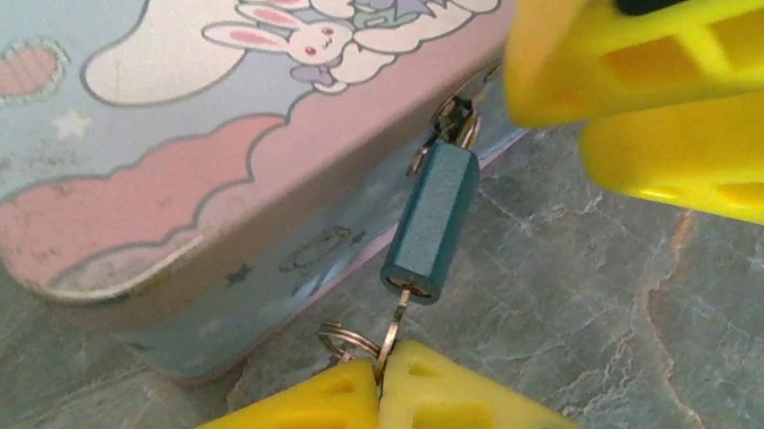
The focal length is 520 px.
- In this wrist-cam shot, is the small clasp seen at (x=462, y=117) on the left or the right side of the fingers?
- Easy: right.
- Along the gripper's pointing direction, how far is the fingertip plane from the padlock seen at (x=430, y=223)?
- About 0.009 m along the axis.
- What vertical jog, in the gripper's own frame, puts the fingertips in line with the padlock seen at (x=430, y=223)?
- Nudge it 0.026 m up.
- Along the approach direction, how far is the cartoon tin seen at (x=155, y=129) past the fingertips?
- Approximately 0.014 m.
